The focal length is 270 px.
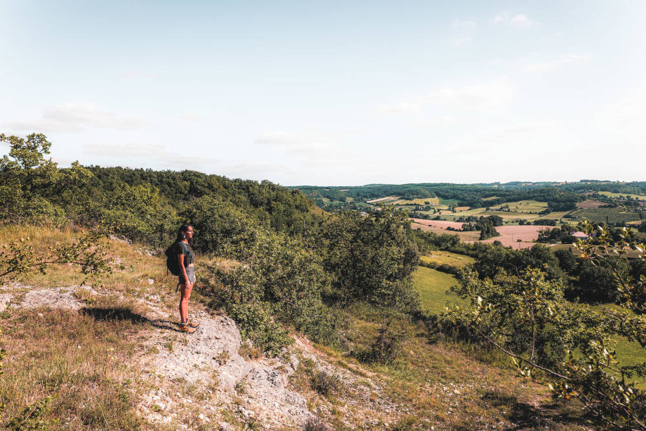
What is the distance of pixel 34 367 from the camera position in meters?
6.10

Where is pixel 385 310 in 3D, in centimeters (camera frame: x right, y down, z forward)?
(748, 1140, 3209)

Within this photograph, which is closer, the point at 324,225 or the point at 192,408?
the point at 192,408

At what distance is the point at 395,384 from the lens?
1462 centimetres

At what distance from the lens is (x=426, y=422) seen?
11.6m

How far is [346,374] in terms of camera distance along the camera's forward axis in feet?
44.6

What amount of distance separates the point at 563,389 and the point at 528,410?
1324 cm

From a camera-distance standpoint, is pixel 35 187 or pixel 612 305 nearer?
pixel 35 187

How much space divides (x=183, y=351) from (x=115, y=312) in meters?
3.10

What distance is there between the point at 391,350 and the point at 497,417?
22.3ft

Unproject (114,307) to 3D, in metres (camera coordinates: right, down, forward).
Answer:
(-7.68, 3.38, 9.85)

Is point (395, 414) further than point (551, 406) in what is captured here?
No

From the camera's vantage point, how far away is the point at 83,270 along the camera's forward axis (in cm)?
613

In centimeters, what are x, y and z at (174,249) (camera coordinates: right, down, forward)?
(-499, 113, 897)

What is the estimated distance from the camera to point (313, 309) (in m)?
16.7

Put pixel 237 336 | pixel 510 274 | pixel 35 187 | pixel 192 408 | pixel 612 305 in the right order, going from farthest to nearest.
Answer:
1. pixel 612 305
2. pixel 510 274
3. pixel 35 187
4. pixel 237 336
5. pixel 192 408

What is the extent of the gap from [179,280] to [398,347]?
17526mm

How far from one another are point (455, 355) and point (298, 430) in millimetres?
20621

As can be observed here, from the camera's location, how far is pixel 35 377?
5.86 m

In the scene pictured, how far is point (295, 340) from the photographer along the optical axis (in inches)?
555

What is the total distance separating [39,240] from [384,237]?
82.9 ft

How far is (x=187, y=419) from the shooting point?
21.8ft

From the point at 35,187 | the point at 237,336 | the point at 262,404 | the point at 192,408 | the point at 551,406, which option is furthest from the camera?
the point at 35,187
